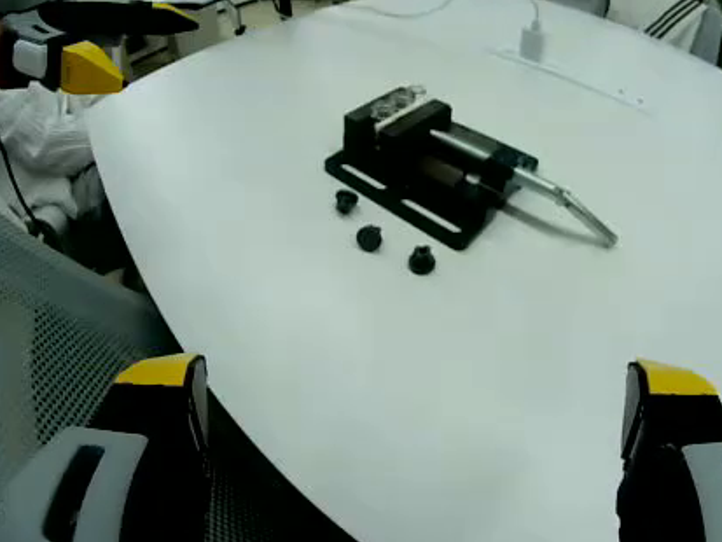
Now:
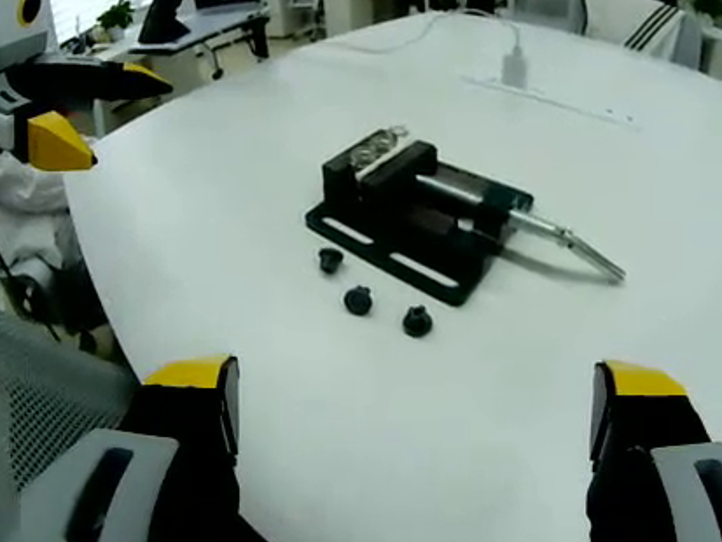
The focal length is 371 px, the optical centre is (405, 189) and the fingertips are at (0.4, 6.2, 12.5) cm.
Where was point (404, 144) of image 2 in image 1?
[422, 101]
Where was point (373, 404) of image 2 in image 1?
[375, 333]
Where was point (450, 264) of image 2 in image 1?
[455, 213]
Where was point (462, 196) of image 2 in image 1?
[471, 152]
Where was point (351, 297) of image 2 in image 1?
[362, 235]
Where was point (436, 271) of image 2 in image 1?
[442, 218]
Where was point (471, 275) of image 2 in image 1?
[474, 224]
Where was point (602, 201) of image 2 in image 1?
[604, 173]
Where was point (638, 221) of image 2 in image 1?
[638, 195]
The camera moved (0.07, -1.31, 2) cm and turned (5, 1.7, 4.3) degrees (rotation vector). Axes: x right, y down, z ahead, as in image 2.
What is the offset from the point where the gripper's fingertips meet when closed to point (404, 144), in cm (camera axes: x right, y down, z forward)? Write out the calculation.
In image 1: (422, 101)
Lens distortion: too large to triangulate
Depth by eye ≈ 31.1 cm
Right of the camera = (x - centre x) · depth / focal length = (404 - 405) · 31.1 / 371 = -0.1 cm
Down from the camera = (y - centre y) · depth / focal length = (144 - 189) · 31.1 / 371 = -3.8 cm
From the fingertips = (right, down, depth) - fingertips = (-0.1, -3.8, 31.1) - (0.4, 6.2, 12.5) = (-0.5, -10.0, 18.6) cm
Between the fingers? no
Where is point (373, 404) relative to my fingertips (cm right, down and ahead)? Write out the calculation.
In image 1: (375, 333)
Lens distortion: too large to triangulate
Depth by eye ≈ 17.8 cm
Right of the camera ≈ -1.7 cm
Down from the camera ≈ 11.7 cm
From the fingertips = (right, down, depth) - fingertips = (-1.7, 11.7, 17.8) - (0.4, 6.2, 12.5) = (-2.1, 5.5, 5.3) cm
Between the fingers? no
